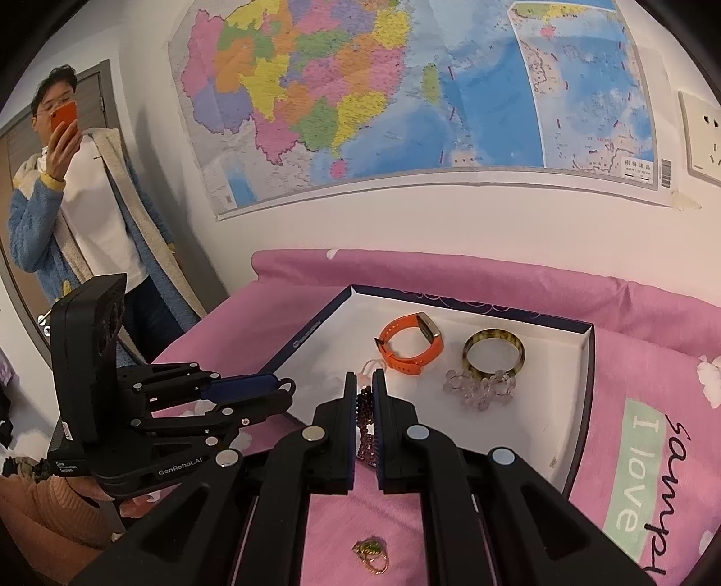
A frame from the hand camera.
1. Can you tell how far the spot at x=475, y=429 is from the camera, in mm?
Somewhere near 192 mm.
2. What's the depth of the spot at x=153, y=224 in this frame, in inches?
I'd say 25.5 in.
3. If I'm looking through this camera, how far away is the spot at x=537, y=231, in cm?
25.2 cm, roughly.
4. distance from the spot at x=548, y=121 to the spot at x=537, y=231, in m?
0.123 m or so.
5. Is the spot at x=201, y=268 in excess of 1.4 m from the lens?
no
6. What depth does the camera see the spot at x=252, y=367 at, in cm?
The camera is 33.5 cm from the spot at x=252, y=367.
